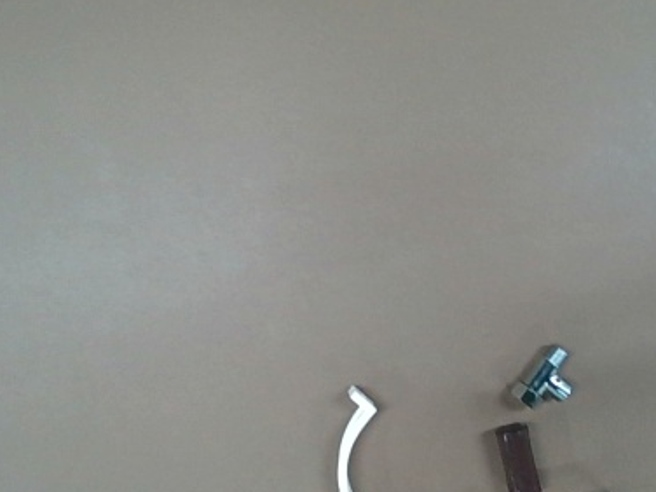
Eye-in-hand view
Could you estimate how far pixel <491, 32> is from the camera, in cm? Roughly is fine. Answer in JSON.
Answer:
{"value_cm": 60}
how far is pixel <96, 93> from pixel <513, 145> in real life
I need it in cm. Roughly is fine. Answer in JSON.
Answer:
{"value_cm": 37}
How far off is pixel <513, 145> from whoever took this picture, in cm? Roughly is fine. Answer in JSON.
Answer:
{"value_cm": 60}
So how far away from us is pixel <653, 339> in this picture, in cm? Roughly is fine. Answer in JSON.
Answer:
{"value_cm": 58}
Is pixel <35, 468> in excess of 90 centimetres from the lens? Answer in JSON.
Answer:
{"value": false}
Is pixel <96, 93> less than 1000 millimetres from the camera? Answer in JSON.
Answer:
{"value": true}
